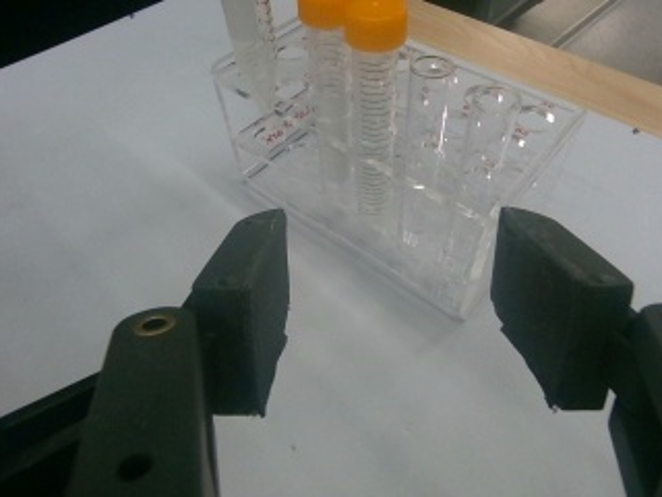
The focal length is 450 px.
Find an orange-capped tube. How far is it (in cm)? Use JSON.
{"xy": [371, 30], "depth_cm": 14.3}
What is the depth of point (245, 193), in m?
0.264
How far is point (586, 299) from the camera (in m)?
0.075
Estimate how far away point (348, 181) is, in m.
0.212
